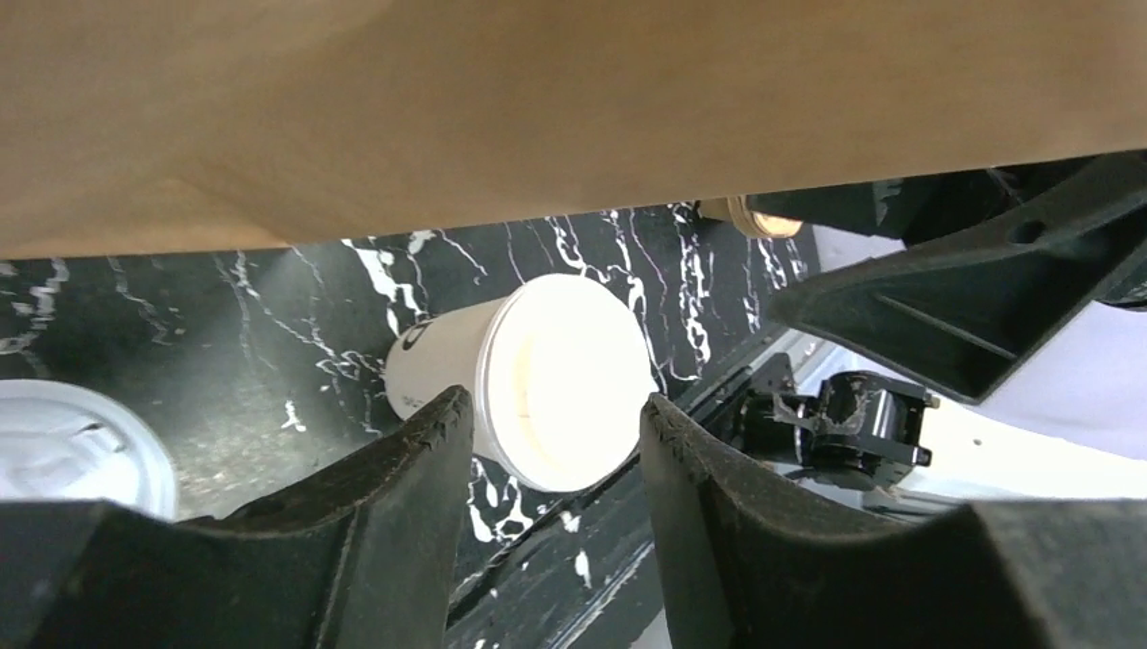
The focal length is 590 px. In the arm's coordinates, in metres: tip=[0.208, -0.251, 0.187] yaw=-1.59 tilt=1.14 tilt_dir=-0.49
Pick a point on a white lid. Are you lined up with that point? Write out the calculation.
White lid: pixel (567, 384)
Where the gripper would land if lowered straight down: (297, 385)
Offset right in the picture ≈ 0.058 m
Offset up in the picture ≈ 0.002 m
Picture right, in the arm's axes = (cos(yaw), sin(yaw)) = (cos(-1.59), sin(-1.59)) = (-0.019, -1.000)
Picture up, in the arm's axes = (-sin(yaw), cos(yaw)) = (1.000, -0.019)
Move = offset right × picture right + offset up × picture up = 0.058 × (-0.019, -1.000) + 0.002 × (1.000, -0.019) = (0.001, -0.058) m
New position = tip + move = (0.208, -0.251) + (0.001, -0.058) = (0.209, -0.309) m
Length of the move = √(0.001² + (-0.058)²) = 0.058 m
Lined up (within 0.02 m)? 0.058 ≥ 0.02, so no
